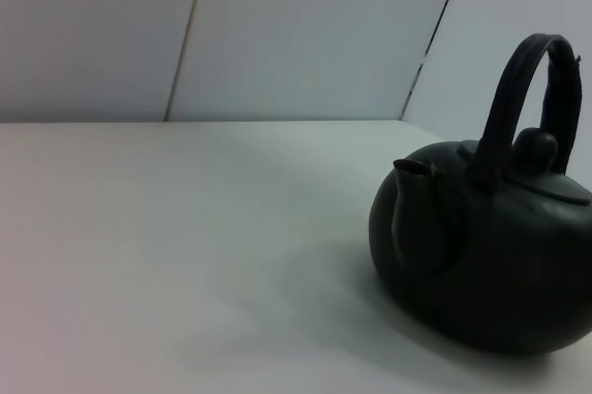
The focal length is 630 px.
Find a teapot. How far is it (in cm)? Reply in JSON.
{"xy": [500, 255], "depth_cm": 28.9}
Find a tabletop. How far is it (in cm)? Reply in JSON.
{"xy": [144, 298], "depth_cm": 27.4}
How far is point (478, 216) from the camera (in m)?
0.291
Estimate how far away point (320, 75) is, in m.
0.642
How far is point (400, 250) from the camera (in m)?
0.302
